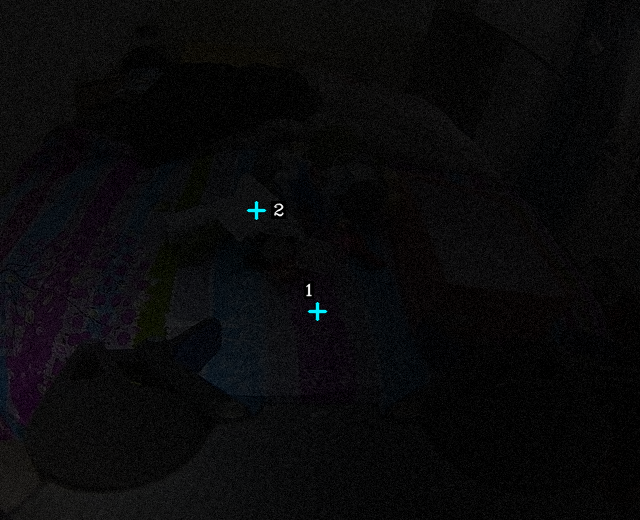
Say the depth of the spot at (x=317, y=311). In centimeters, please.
About 45.0 cm.
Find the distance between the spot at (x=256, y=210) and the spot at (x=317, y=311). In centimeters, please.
The distance is about 18.0 cm.
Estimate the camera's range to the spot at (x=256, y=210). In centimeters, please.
It's roughly 45.1 cm from the lens.
